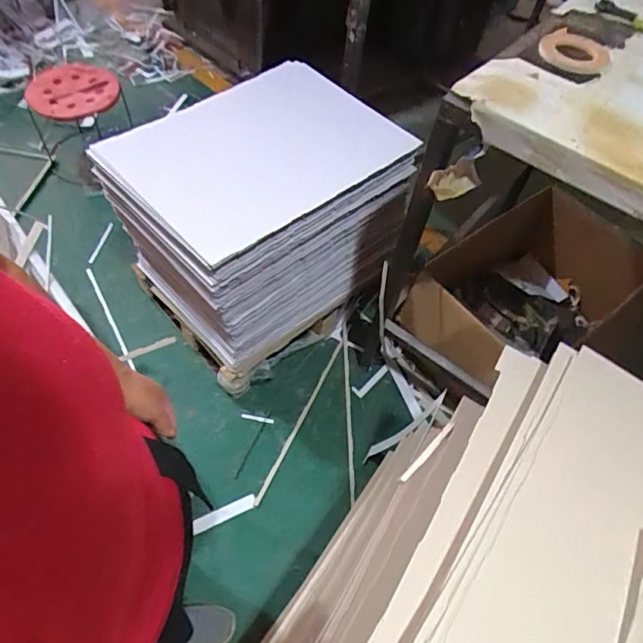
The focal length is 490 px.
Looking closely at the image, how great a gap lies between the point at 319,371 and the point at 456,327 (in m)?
0.460

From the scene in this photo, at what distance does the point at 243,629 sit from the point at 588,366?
968 millimetres

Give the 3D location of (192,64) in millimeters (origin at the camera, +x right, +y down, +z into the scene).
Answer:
(-609, -1219, 2311)

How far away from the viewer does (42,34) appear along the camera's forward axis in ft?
7.291

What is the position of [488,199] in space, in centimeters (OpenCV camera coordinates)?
(54.8, -40.1, 159.9)

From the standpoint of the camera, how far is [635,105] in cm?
83.2

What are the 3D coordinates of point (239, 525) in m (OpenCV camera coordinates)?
(-0.214, 0.532, 1.271)

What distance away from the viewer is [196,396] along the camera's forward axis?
1.428m

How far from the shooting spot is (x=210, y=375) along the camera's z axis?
1.439m

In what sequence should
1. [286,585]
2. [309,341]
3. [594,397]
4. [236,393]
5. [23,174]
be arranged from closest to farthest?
[594,397]
[286,585]
[236,393]
[309,341]
[23,174]

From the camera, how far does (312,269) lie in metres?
1.354

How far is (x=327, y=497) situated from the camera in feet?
4.377

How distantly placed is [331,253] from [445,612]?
0.958 meters

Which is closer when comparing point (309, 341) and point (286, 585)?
point (286, 585)

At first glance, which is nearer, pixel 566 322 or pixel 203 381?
pixel 203 381

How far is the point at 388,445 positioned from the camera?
1.326m

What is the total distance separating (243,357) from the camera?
1.359 m

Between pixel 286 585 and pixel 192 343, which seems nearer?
pixel 286 585

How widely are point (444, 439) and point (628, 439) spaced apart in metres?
0.262

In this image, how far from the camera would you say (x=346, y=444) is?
145.0 cm

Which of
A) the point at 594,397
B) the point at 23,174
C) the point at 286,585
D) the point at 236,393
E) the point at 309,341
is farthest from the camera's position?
the point at 23,174

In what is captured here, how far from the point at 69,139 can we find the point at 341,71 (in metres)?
1.023

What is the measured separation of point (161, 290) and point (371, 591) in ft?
3.323
